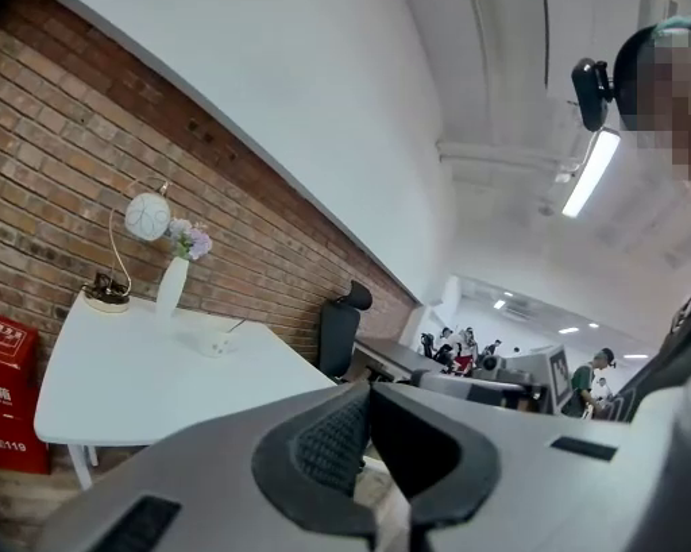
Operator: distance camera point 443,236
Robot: It's about 275.8cm away.
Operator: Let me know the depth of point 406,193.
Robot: The depth is 156.2cm.
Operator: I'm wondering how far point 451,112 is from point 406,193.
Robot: Looks like 113.8cm.
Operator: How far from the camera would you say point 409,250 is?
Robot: It's roughly 192.3cm from the lens.
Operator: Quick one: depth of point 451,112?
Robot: It's about 158.9cm away.
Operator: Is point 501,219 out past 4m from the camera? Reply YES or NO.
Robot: NO.
